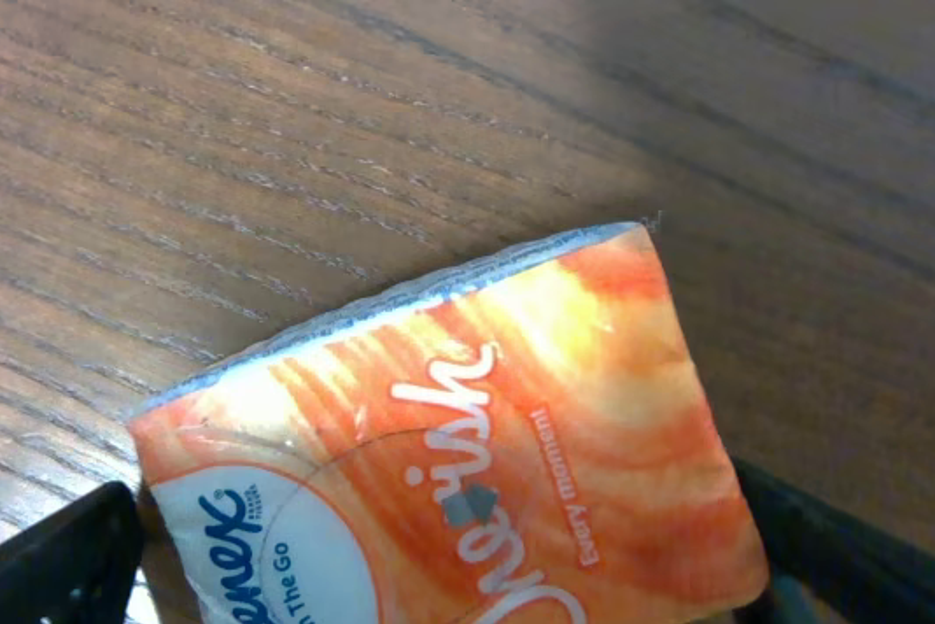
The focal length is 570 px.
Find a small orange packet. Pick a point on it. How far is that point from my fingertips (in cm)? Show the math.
Where the fingertips would meet: pixel (403, 522), depth ≈ 9.5 cm
Small orange packet: pixel (442, 465), depth ≈ 7.3 cm
Forward = object depth − fingertip depth = 7.3 − 9.5 = -2.2 cm
Right of the fingertips ≈ 0.5 cm
Down from the fingertips ≈ -1.5 cm
Straight-line distance = √(forward² + right² + down²) = √((-2.2)² + 0.5² + (-1.5)²) = 2.7 cm
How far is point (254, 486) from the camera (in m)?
0.07
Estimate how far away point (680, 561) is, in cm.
7.1
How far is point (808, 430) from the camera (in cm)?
10.0
